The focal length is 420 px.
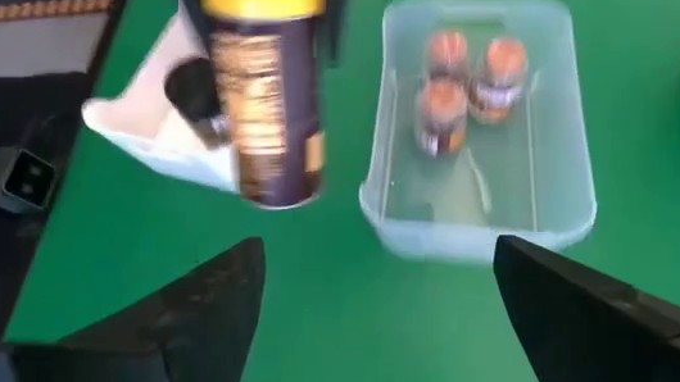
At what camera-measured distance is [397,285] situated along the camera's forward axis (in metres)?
0.31

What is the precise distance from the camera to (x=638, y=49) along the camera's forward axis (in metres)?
0.38

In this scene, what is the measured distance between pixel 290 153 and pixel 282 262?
0.15 meters

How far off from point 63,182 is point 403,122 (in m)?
0.33

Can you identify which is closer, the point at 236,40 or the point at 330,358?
the point at 236,40

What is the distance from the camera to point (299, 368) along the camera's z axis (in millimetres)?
297

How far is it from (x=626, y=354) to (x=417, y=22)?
0.32 metres

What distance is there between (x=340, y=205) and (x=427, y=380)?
146 millimetres

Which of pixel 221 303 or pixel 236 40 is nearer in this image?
pixel 221 303

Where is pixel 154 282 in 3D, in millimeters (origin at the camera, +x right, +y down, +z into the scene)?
(-152, 75, 342)

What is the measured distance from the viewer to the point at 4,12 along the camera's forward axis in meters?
0.54

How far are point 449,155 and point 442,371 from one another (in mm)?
170

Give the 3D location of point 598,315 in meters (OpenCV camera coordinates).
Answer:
(0.044, 0.021, 0.071)

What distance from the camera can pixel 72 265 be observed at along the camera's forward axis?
360mm

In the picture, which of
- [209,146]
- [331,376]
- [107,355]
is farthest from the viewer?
[209,146]

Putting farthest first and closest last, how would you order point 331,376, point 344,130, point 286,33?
point 344,130, point 331,376, point 286,33

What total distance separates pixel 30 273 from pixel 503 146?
424 millimetres

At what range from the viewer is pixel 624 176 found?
0.33 m

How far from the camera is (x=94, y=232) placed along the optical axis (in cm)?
37.1

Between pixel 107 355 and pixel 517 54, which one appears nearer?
pixel 107 355

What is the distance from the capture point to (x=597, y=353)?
72mm

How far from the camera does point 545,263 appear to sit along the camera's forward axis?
0.283 ft

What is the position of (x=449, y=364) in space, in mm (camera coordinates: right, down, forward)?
(75, 118, 286)
